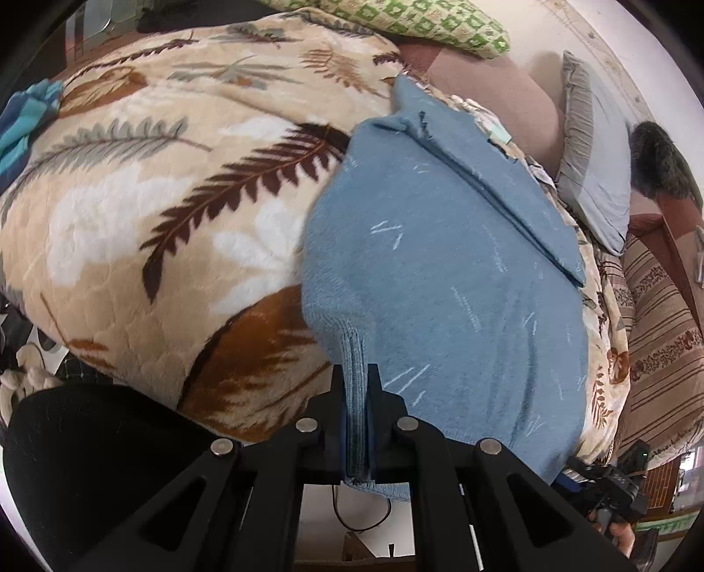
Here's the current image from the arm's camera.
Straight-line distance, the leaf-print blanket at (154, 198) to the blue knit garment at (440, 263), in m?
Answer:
0.237 m
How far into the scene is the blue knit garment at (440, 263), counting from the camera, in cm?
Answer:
22.7 cm
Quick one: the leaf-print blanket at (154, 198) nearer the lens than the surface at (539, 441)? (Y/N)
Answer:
Y
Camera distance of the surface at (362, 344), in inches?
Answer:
4.4 in
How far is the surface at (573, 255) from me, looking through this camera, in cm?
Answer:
38.6 cm
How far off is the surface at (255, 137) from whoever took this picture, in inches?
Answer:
7.7 in
